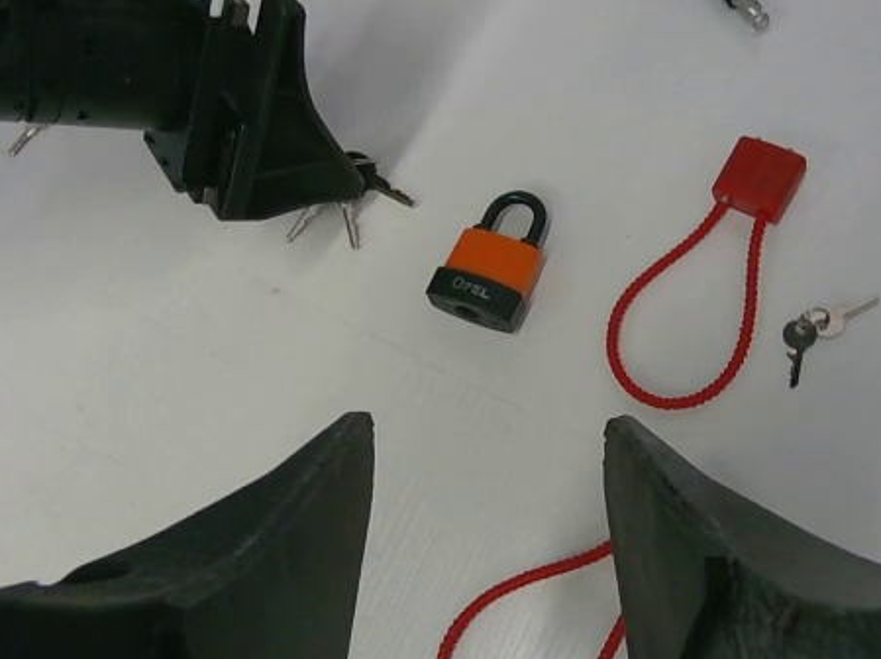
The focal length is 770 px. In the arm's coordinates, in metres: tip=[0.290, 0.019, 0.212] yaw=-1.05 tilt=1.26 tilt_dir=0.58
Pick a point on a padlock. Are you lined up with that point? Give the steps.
Padlock: at (487, 281)
Where the gripper would land if lowered vertically: (587, 549)
Error right in the picture ~ -0.039 m
Error up in the picture ~ 0.121 m
Picture right, in the arm's axes = (cos(yaw), sin(yaw)) = (cos(-1.05), sin(-1.05)) = (0.498, -0.867)
Picture up, in the arm's axes = (-sin(yaw), cos(yaw)) = (0.867, 0.498)
Move = error right * picture right + error up * picture up = -0.039 * (0.498, -0.867) + 0.121 * (0.867, 0.498) = (0.085, 0.094) m
Target = tip + move = (0.290, 0.019) + (0.085, 0.094) = (0.375, 0.113) m
Distance to move = sqrt(0.085**2 + 0.094**2) = 0.127 m
Lined up (within 0.02 m)? 0.127 >= 0.02, so no
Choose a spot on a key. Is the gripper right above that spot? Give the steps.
Key: at (801, 334)
Where the gripper would land if lowered vertically: (587, 549)
Error right in the picture ~ 0.101 m
Error up in the picture ~ 0.091 m
Picture right, in the arm's axes = (cos(yaw), sin(yaw)) = (cos(-1.05), sin(-1.05)) = (0.498, -0.867)
Picture up, in the arm's axes = (-sin(yaw), cos(yaw)) = (0.867, 0.498)
Move = error right * picture right + error up * picture up = 0.101 * (0.498, -0.867) + 0.091 * (0.867, 0.498) = (0.129, -0.042) m
Target = tip + move = (0.290, 0.019) + (0.129, -0.042) = (0.419, -0.023) m
Distance to move = sqrt(0.129**2 + (-0.042)**2) = 0.136 m
Lined up (within 0.02 m)? 0.136 >= 0.02, so no
